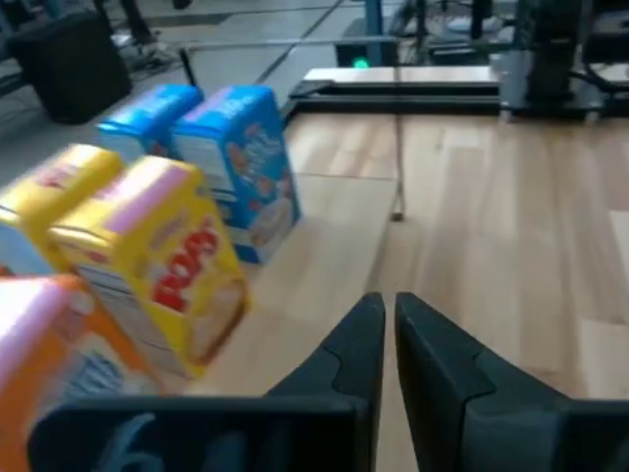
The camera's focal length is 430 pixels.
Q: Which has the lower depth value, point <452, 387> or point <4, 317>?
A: Point <452, 387>
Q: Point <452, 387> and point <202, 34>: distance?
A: About 4858 mm
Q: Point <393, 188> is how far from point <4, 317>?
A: About 316 mm
